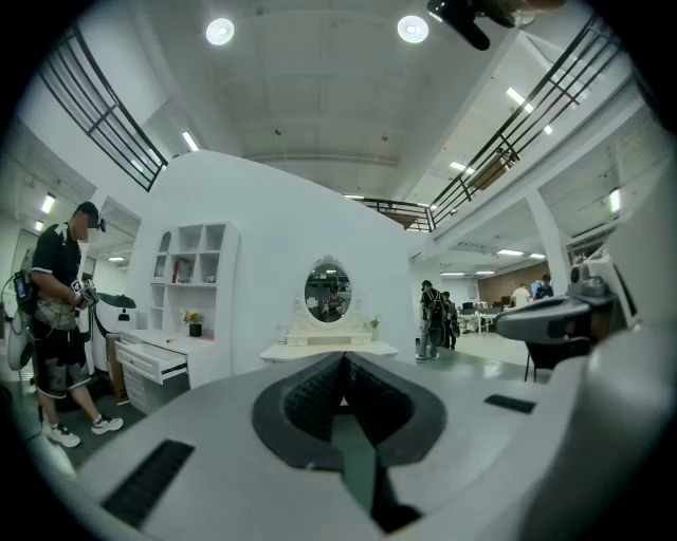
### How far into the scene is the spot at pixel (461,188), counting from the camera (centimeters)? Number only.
281.0

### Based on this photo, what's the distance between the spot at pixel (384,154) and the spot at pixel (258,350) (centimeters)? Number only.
628.4

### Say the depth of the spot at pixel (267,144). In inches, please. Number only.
157.3

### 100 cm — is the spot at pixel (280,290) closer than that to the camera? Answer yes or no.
no

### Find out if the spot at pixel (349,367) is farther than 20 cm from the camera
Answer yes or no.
no

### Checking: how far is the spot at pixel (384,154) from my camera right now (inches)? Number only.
183.9

